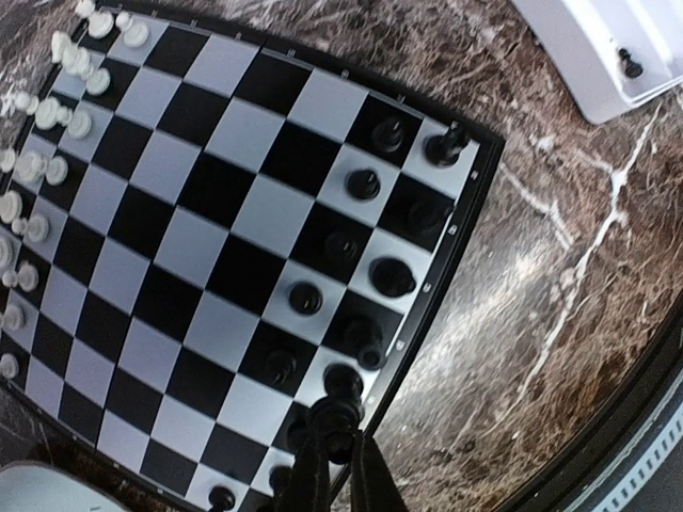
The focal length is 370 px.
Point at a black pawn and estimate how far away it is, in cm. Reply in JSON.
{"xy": [364, 186], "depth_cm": 17.0}
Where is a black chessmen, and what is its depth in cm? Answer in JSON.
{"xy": [444, 148], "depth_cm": 17.0}
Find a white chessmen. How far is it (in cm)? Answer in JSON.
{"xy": [36, 228], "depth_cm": 16.6}
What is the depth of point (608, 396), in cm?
19.6
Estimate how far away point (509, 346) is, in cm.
19.4
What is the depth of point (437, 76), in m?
0.19
